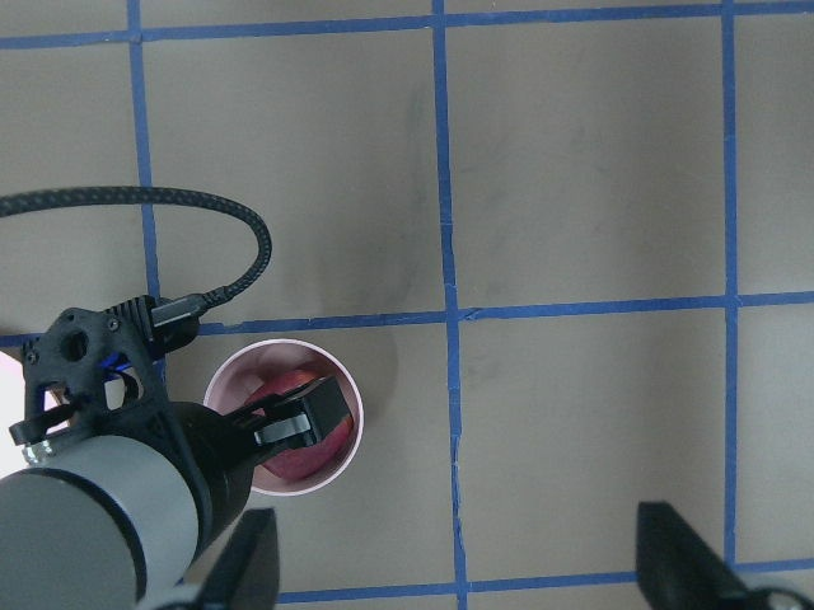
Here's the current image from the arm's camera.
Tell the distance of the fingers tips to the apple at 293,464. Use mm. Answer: approx. 322 mm
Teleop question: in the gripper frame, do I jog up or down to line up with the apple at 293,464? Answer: down
